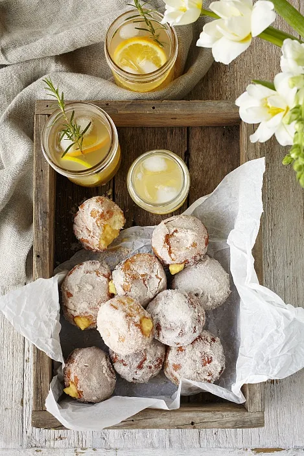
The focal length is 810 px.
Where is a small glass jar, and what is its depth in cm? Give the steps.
Pixel: (93, 148)
Endpoints: (59, 110), (107, 181)
Size in pixels = sqrt((107 - 59)^2 + (181 - 110)^2) = 86 px
Physical size: about 9.0 cm
Distance from the camera = focal length * physical size / size in pixels = 810 * 9.0 / 86 = 84.8 cm
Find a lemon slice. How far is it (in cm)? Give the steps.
Pixel: (139, 55)
Endpoints: (114, 54), (166, 57)
Size in pixels = sqrt((166 - 114)^2 + (57 - 54)^2) = 52 px
Physical size: about 5.6 cm
Distance from the camera = focal length * physical size / size in pixels = 810 * 5.6 / 52 = 87.2 cm
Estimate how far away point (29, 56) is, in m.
0.919
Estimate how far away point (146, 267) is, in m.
0.849
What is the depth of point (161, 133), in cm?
92.6
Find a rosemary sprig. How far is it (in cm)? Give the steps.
Pixel: (70, 122)
Endpoints: (46, 78), (81, 153)
Size in pixels = sqrt((81 - 46)^2 + (153 - 78)^2) = 83 px
Physical size: about 8.5 cm
Distance from the camera = focal length * physical size / size in pixels = 810 * 8.5 / 83 = 83.0 cm
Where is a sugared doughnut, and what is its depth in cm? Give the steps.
Pixel: (85, 293)
Endpoints: (76, 325), (95, 261)
Size in pixels = sqrt((95 - 76)^2 + (325 - 261)^2) = 67 px
Physical size: about 7.0 cm
Distance from the camera = focal length * physical size / size in pixels = 810 * 7.0 / 67 = 84.6 cm
